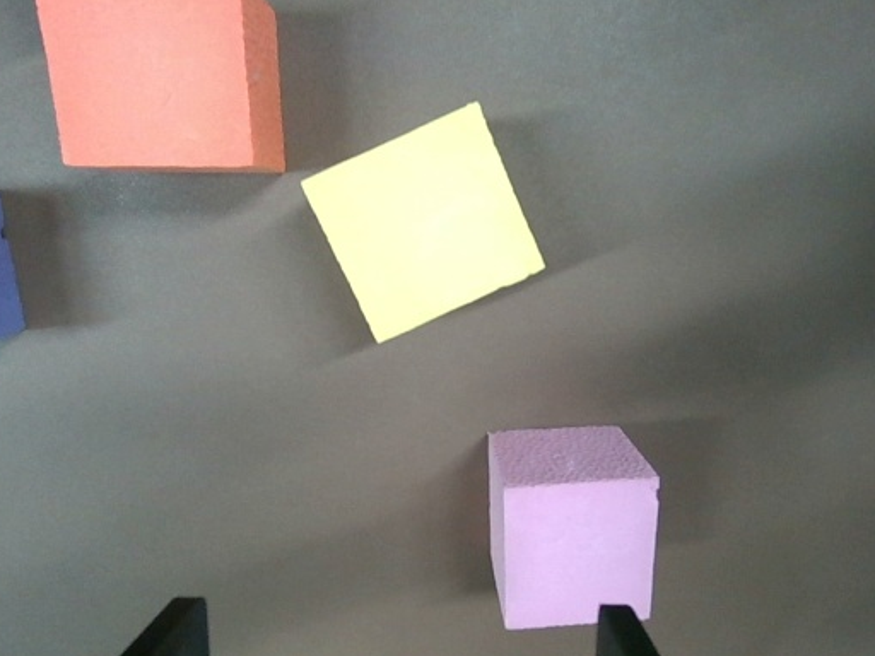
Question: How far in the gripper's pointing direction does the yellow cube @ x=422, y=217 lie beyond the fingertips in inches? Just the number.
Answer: 2.6

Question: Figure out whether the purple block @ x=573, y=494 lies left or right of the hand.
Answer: right

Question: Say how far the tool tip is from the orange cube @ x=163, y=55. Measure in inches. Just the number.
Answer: 7.3

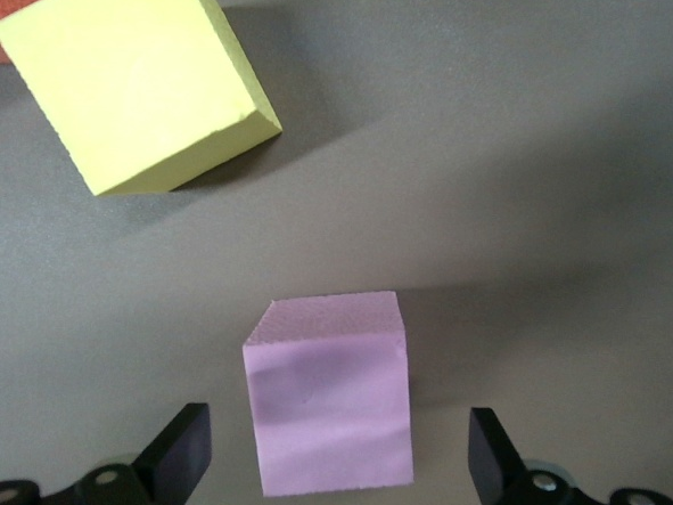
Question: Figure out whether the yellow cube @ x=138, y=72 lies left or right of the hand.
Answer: left

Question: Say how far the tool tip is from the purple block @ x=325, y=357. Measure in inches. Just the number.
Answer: 1.1

